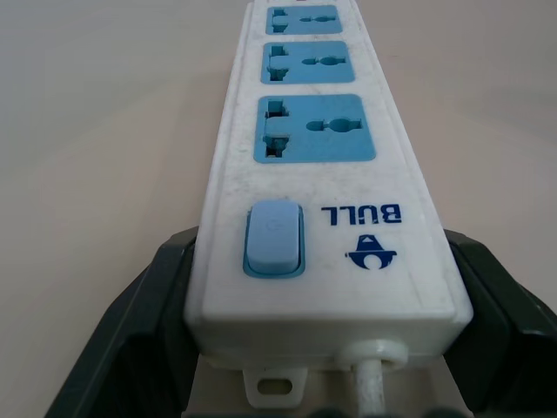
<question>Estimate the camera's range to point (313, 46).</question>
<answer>roughly 0.133m</answer>
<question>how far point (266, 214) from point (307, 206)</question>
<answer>roughly 0.011m</answer>
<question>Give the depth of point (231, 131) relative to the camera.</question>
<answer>roughly 0.100m</answer>
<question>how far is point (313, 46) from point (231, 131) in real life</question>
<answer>roughly 0.059m</answer>
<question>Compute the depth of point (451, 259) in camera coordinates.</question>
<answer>roughly 0.069m</answer>
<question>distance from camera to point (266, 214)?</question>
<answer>roughly 0.074m</answer>
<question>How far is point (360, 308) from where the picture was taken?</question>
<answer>roughly 0.063m</answer>
